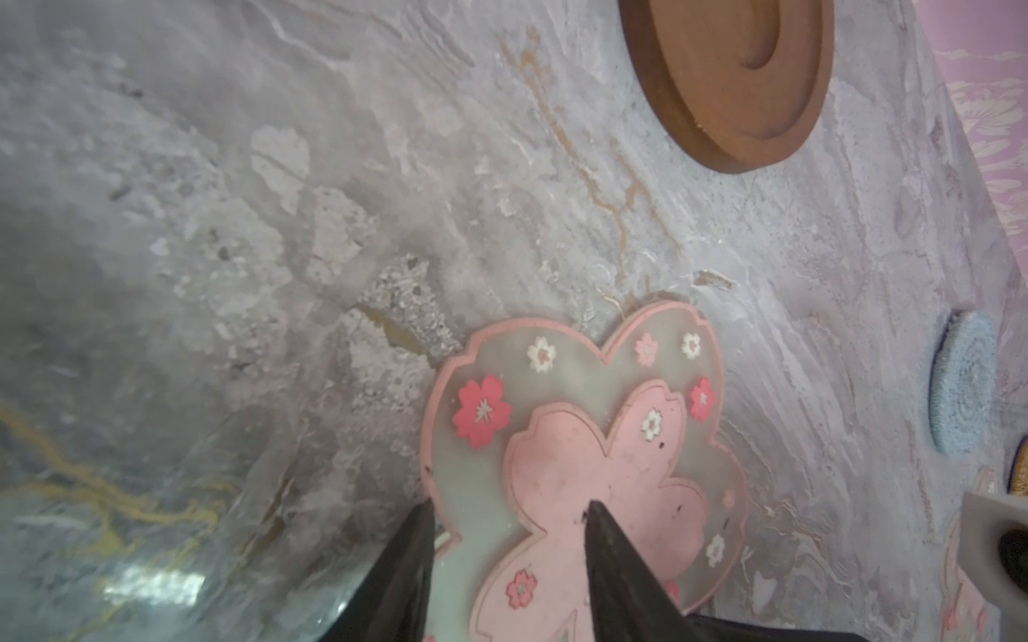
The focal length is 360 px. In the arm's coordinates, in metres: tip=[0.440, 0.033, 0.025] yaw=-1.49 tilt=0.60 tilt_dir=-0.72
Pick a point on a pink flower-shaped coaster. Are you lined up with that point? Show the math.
Pink flower-shaped coaster: pixel (558, 422)
Spot straight below the gripper: (489, 501)
Offset right in the image ~ 0.024 m
Offset up in the image ~ 0.018 m
Image right, in the arm's axes = (cos(yaw), sin(yaw)) = (cos(-1.49), sin(-1.49)) = (0.081, -0.997)
Image up, in the arm's axes = (-sin(yaw), cos(yaw)) = (0.997, 0.081)
Move = offset right * image right + offset up * image up = 0.024 * (0.081, -0.997) + 0.018 * (0.997, 0.081) = (0.020, -0.022) m
Goal = tip + move = (0.440, 0.033) + (0.020, -0.022) = (0.460, 0.011) m
Distance to move = sqrt(0.020**2 + (-0.022)**2) = 0.030 m
Lined up (within 0.02 m)? 0.030 >= 0.02, so no
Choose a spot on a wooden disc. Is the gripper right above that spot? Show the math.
Wooden disc: pixel (733, 61)
Spot straight below the gripper: (489, 501)
Offset right in the image ~ 0.092 m
Offset up in the image ~ 0.133 m
Image right, in the arm's axes = (cos(yaw), sin(yaw)) = (cos(-1.49), sin(-1.49)) = (0.081, -0.997)
Image up, in the arm's axes = (-sin(yaw), cos(yaw)) = (0.997, 0.081)
Move = offset right * image right + offset up * image up = 0.092 * (0.081, -0.997) + 0.133 * (0.997, 0.081) = (0.140, -0.081) m
Goal = tip + move = (0.440, 0.033) + (0.140, -0.081) = (0.580, -0.048) m
Distance to move = sqrt(0.140**2 + (-0.081)**2) = 0.162 m
Lined up (within 0.02 m)? 0.162 >= 0.02, so no
